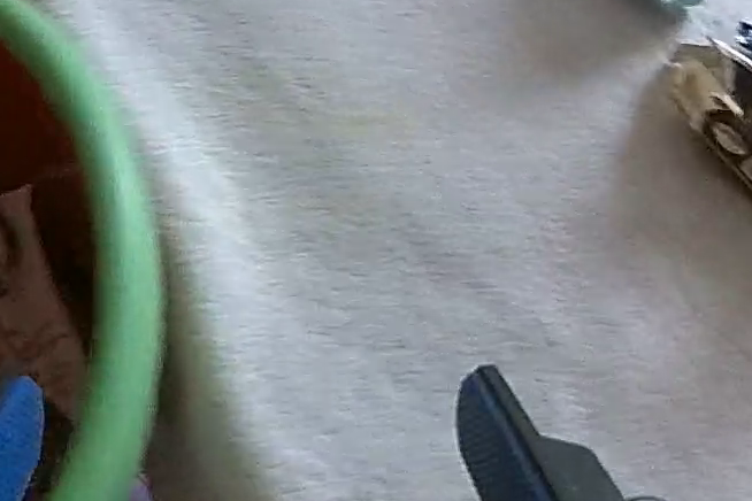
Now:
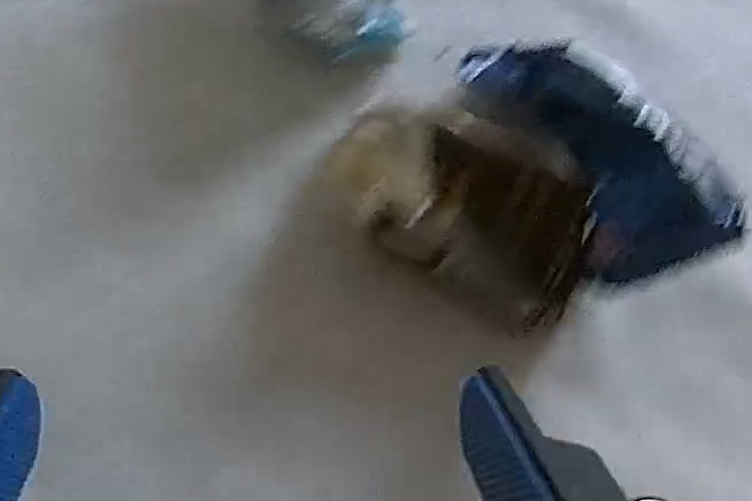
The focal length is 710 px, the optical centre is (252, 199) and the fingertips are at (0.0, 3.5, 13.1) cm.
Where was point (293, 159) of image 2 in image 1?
[633, 74]
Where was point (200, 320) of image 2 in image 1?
[585, 180]
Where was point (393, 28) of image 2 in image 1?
out of view
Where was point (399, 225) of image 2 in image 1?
[723, 128]
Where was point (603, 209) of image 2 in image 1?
out of view
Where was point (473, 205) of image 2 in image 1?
out of view
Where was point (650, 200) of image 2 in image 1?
out of view
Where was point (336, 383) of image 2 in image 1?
[676, 247]
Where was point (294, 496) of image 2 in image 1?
[656, 328]
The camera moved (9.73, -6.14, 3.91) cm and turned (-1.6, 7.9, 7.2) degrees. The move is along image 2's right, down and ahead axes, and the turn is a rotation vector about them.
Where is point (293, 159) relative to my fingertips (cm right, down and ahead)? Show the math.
Match in image 1: (633, 74)
Lens distortion: too large to triangulate
Estimated depth ≈ 23.5 cm
Right of the camera = (x − centre x) × depth / focal length = (293 − 252) × 23.5 / 710 = 1.4 cm
Down from the camera = (y − centre y) × depth / focal length = (159 − 199) × 23.5 / 710 = -1.3 cm
Offset = (right, down, depth) − fingertips = (1.4, -1.3, 23.5) − (0.0, 3.5, 13.1) = (1.4, -4.8, 10.4) cm
Between the fingers? no
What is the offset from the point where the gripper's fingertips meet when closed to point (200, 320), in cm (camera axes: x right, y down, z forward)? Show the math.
Match in image 1: (585, 180)
Lens distortion: too large to triangulate
Estimated depth ≈ 20.5 cm
Right of the camera = (x − centre x) × depth / focal length = (200 − 252) × 20.5 / 710 = -1.5 cm
Down from the camera = (y − centre y) × depth / focal length = (320 − 199) × 20.5 / 710 = 3.5 cm
Offset = (right, down, depth) − fingertips = (-1.5, 3.5, 20.5) − (0.0, 3.5, 13.1) = (-1.5, 0.0, 7.4) cm
Between the fingers? no
